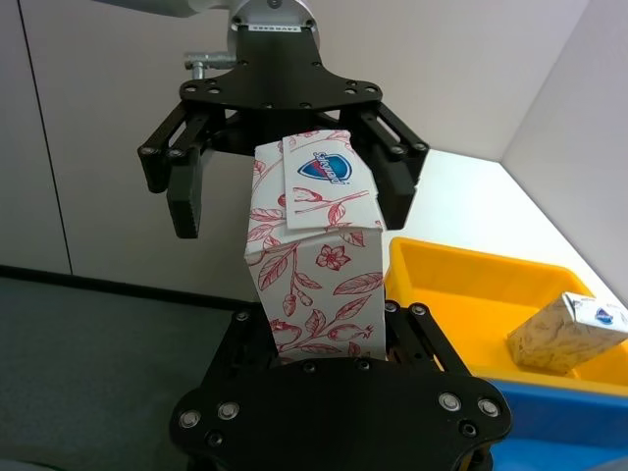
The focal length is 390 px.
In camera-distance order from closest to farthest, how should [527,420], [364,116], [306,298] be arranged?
1. [306,298]
2. [364,116]
3. [527,420]

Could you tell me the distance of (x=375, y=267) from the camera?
0.112m

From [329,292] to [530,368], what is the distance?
0.442 meters

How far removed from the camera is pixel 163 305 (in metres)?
1.132

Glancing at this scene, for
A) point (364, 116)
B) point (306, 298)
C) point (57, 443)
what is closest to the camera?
point (306, 298)

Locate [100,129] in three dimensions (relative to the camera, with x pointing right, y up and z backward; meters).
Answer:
(-0.453, 0.221, -0.807)

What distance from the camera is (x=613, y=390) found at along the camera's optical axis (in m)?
0.352

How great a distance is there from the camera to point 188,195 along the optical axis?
13.3 centimetres

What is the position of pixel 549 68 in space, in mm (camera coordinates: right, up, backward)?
(502, 357, -821)

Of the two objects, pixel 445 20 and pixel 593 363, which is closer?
pixel 593 363

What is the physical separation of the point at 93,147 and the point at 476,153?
889 mm

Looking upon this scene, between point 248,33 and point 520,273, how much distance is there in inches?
18.47

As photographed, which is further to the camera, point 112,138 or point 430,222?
point 112,138

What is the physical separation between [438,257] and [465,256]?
0.122ft

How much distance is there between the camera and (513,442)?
372 mm

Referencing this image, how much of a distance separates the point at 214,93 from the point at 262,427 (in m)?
0.134

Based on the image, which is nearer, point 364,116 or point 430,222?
point 364,116

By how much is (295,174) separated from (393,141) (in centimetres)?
5.2

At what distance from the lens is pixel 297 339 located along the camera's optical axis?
12.8cm

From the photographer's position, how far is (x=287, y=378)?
11.7cm

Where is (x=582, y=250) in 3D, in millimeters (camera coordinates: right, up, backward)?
(473, -30, -677)

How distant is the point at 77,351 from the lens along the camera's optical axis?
98.0cm

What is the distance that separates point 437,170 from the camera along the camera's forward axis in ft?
2.738
